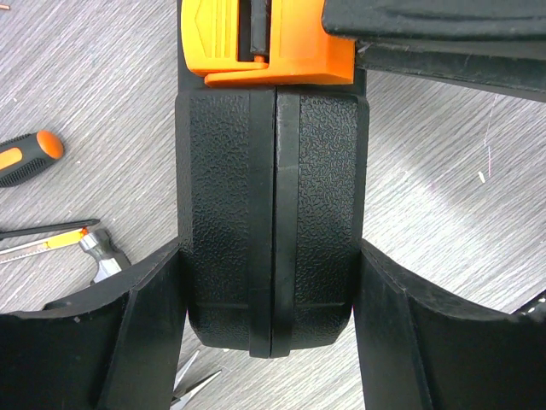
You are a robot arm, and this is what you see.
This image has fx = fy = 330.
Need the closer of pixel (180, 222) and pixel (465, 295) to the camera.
Pixel (180, 222).
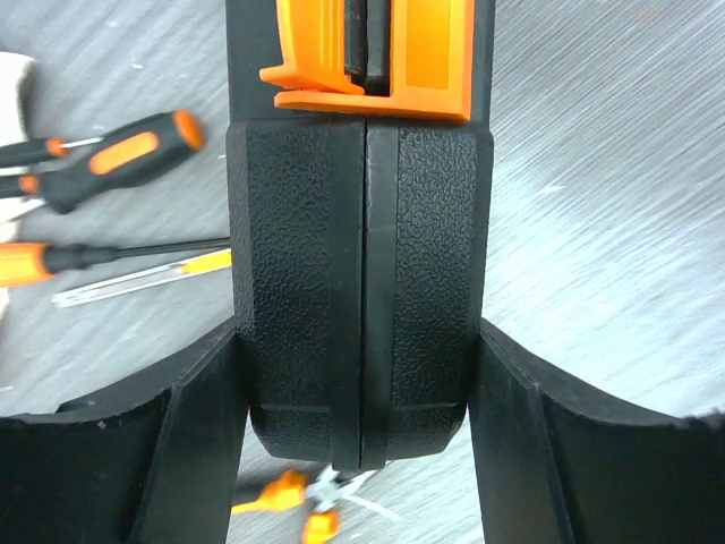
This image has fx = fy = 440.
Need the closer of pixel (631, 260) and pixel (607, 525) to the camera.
Pixel (607, 525).
